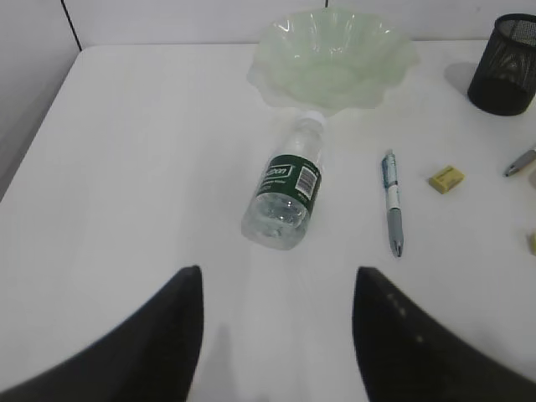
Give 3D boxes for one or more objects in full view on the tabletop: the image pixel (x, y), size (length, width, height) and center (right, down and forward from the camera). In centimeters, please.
- clear plastic bottle: [278, 215]; [15.9, 6.6, 5.5]; [3.2, -3.1, 43.3] cm

